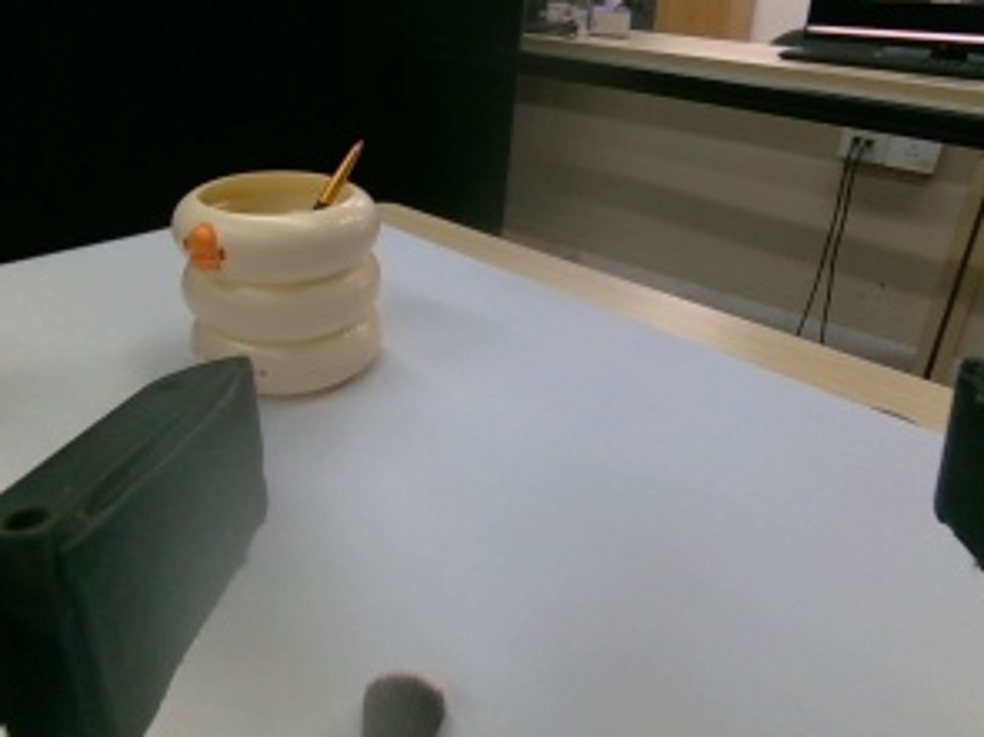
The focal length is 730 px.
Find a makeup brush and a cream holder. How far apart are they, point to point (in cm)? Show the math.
Makeup brush: pixel (391, 695), depth ≈ 21.2 cm
Cream holder: pixel (285, 268), depth ≈ 34.2 cm
Gap across the image ≈ 15.7 cm
Depth gap = 34.2 - 21.2 = 13.0 cm
Straight-line distance = √(gap across the image² + depth gap²) = √(15.7² + 13.0²) = 20.4 cm
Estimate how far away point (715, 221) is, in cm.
158.4
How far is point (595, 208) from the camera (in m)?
1.773
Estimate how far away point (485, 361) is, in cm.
42.7
